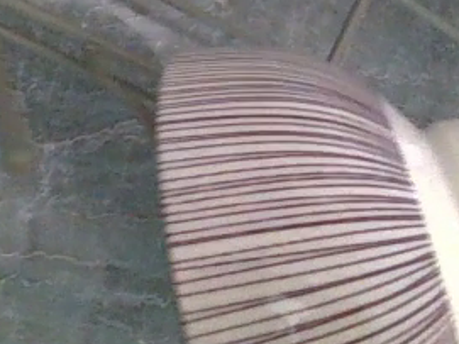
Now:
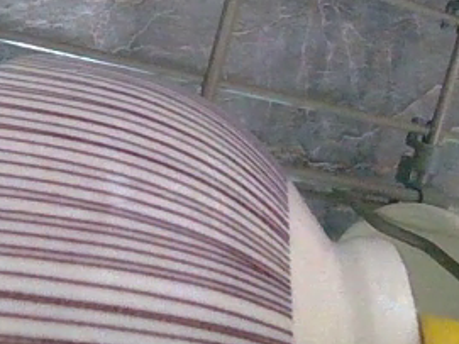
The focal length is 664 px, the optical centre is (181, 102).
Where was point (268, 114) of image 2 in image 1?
out of view
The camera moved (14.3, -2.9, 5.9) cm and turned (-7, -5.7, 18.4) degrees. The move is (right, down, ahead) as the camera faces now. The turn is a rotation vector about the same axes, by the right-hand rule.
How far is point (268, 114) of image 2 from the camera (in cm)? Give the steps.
Same point in image 1: out of view, so can't triangulate
Depth by eye ≈ 24.7 cm
